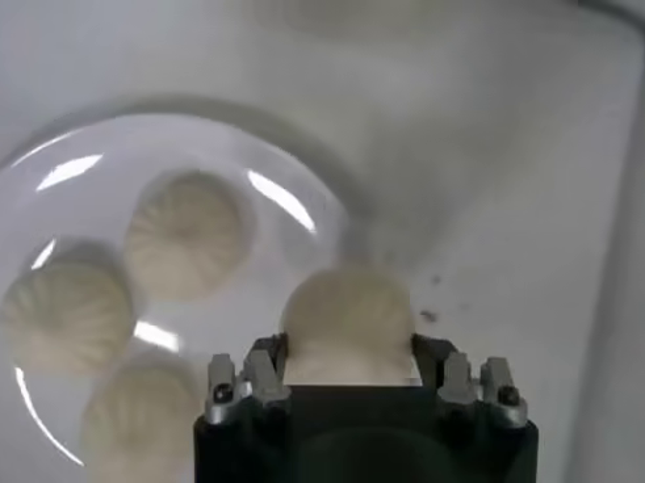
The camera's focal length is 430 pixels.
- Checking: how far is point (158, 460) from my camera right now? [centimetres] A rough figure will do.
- about 33 centimetres
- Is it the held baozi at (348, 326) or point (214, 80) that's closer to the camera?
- the held baozi at (348, 326)
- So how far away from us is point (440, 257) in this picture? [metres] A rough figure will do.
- about 0.38 metres
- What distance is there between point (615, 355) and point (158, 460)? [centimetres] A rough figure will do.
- about 39 centimetres
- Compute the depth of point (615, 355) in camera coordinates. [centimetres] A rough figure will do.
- about 36 centimetres
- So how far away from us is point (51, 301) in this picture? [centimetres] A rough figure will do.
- about 33 centimetres
